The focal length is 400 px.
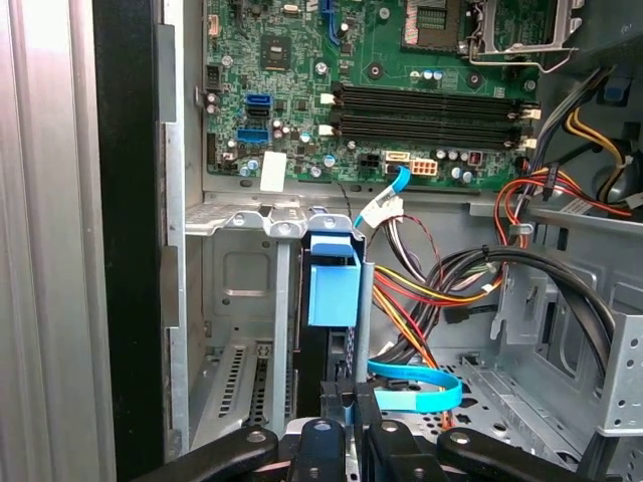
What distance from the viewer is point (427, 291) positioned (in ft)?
0.834

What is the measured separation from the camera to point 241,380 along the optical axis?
0.263 meters

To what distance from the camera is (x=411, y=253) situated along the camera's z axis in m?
0.296

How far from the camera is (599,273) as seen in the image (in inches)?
9.20

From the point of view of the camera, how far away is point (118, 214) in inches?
5.36

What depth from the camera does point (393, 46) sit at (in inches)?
11.11

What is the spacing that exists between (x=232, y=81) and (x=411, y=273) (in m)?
0.187

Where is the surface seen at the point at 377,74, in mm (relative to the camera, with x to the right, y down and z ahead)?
(40, -123, 284)

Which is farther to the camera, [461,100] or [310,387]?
[461,100]

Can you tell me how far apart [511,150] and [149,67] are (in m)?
0.269

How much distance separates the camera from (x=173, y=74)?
136 mm

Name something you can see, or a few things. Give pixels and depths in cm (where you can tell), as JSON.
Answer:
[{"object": "blue plastic carrier", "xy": [334, 282], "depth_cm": 16.5}, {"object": "bay among bundled wires", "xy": [473, 272]}, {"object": "disk", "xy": [328, 354], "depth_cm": 17.6}, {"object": "blue flat cable", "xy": [438, 402]}]

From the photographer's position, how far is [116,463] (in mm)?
153

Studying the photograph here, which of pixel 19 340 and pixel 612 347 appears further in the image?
pixel 19 340

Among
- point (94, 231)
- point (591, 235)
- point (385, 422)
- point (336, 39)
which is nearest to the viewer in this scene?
point (385, 422)

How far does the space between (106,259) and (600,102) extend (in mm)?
365

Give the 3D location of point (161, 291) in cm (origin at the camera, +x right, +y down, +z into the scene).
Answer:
(-5.9, 1.7, 14.6)
